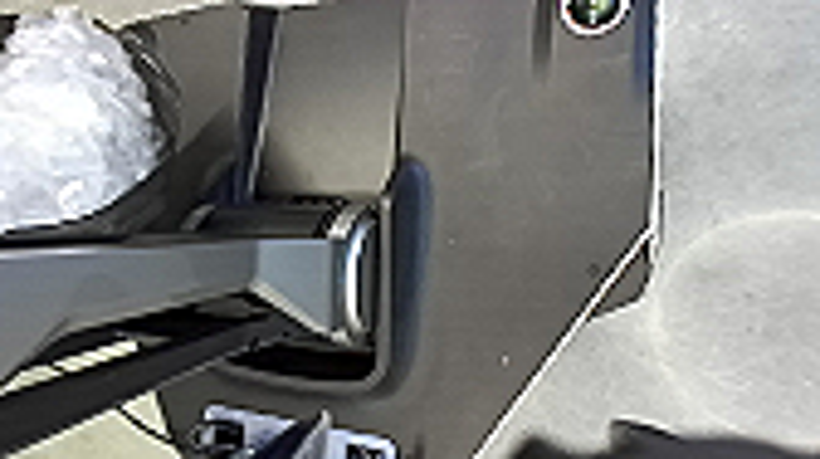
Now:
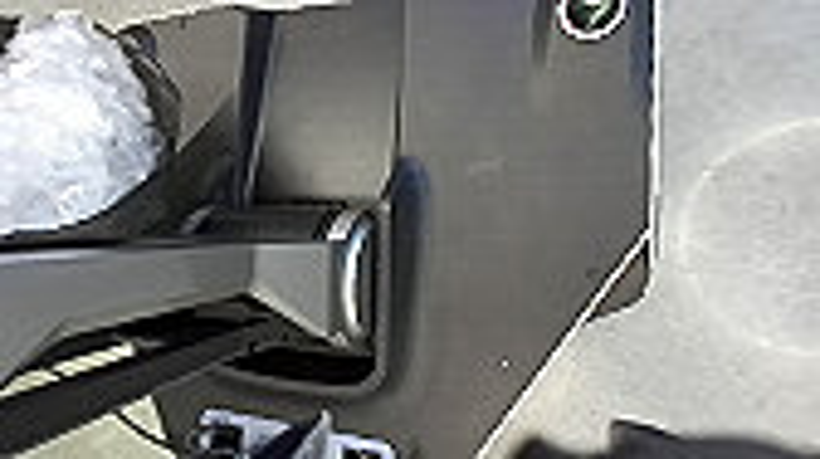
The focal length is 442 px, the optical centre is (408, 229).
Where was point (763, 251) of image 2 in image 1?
[717, 360]
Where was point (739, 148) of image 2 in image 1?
[732, 259]
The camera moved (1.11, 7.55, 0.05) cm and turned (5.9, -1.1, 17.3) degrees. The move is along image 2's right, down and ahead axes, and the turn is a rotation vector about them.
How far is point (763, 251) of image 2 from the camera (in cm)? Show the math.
Same point in image 1: (717, 360)
Lens distortion: small
With the camera's turn undone = (717, 360) rotated by (-5.9, 1.1, -17.3) degrees = (771, 308)
Parallax in y = 308 - 251 = 57 px
Pixels from centre = 308 - 229 = 79 px
Depth = (focal length × move down - pixels from centre × move ahead) / parallax = (442 × 7.55 - 79 × 0.05) / 57 = (3337.1 - 3.95) / 57 = 3333.15 / 57 = 58.5 cm
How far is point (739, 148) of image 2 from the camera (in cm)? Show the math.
Same point in image 1: (732, 259)
Lens distortion: small
With the camera's turn undone = (732, 259) rotated by (-5.9, 1.1, -17.3) degrees = (746, 204)
Parallax in y = 204 - 148 = 56 px
Pixels from centre = 204 - 229 = -25 px
Depth = (focal length × move down - pixels from centre × move ahead) / parallax = (442 × 7.55 - (-25) × 0.05) / 56 = (3337.1 - (-1.25)) / 56 = 3338.35 / 56 = 59.6 cm
